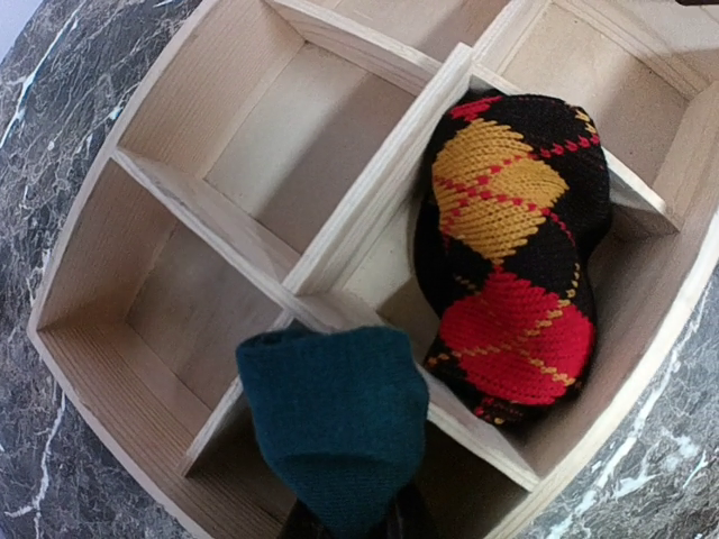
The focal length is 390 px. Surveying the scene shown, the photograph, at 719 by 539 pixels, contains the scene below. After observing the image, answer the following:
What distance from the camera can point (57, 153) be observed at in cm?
17.6

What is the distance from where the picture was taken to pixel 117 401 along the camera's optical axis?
0.113 metres

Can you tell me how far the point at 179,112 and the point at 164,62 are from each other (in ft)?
0.066

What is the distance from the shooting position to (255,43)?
12.2 centimetres

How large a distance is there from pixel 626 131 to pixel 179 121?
0.542ft

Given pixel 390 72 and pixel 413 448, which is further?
pixel 390 72

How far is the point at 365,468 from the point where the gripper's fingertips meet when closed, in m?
0.032

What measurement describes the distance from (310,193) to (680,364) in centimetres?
15.8

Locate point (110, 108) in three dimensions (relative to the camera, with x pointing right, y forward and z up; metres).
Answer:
(-0.128, 0.167, 0.087)

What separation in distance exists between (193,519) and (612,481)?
0.151 meters

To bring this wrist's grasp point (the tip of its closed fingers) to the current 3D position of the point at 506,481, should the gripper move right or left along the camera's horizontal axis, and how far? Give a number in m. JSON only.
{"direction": "right", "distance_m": 0.039}

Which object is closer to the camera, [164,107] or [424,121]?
[424,121]

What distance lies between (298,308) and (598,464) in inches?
5.06

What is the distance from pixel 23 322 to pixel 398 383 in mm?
244

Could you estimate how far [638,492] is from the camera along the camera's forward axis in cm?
10.9

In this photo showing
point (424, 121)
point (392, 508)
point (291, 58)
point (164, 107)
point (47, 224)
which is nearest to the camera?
point (392, 508)

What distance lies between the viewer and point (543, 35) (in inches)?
4.76

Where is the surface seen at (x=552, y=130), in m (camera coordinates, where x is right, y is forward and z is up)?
(0.046, 0.076, 0.032)

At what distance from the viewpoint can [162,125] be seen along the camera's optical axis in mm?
115

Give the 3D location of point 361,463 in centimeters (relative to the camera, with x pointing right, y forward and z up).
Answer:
(0.2, 6.3, -3.4)

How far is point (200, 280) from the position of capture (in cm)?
14.7

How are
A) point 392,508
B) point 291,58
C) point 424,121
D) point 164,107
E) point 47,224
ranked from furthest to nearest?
point 47,224
point 291,58
point 164,107
point 424,121
point 392,508

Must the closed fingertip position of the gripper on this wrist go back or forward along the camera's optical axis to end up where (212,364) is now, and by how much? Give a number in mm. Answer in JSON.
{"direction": "forward", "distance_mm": 57}

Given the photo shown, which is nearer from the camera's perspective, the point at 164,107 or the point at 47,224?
the point at 164,107

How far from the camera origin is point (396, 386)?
2.73 inches

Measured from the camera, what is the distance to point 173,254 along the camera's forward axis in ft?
0.494

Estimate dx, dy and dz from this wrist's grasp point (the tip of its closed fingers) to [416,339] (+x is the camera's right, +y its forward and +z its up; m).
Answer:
(0.020, 0.038, 0.029)
